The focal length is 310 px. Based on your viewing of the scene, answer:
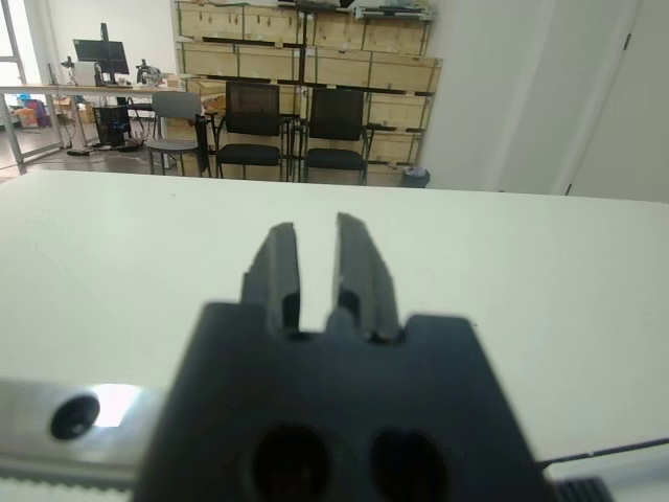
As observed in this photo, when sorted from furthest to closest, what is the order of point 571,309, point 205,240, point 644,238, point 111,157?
point 111,157
point 644,238
point 205,240
point 571,309

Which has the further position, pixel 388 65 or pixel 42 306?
pixel 388 65

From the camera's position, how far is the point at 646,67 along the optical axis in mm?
1805

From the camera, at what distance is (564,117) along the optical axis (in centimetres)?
227.4

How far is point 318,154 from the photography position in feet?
7.71

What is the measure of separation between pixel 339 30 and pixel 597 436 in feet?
9.74

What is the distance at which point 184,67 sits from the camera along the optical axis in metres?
2.44

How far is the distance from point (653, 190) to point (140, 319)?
2.58 m

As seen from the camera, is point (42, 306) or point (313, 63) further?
point (313, 63)

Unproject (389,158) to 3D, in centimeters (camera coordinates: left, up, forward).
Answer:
(-65.1, 83.7, 274.1)

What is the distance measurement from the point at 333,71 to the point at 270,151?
845mm

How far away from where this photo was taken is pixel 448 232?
0.46 meters

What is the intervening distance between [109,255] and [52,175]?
0.38 m

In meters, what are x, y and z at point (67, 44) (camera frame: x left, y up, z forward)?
(2.510, 2.101, 3.026)

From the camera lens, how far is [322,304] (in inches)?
11.44

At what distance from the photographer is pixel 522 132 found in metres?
2.40

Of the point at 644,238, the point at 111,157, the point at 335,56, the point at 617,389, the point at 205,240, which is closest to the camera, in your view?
the point at 617,389

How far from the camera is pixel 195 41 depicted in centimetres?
236.9

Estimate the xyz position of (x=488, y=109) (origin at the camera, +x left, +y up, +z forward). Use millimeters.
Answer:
(-1360, 1130, 2426)

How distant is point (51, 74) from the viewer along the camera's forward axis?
2.95 m

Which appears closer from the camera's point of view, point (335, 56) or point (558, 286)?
point (558, 286)

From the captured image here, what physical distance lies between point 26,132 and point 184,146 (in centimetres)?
286.3

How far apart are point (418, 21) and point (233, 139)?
5.790 feet
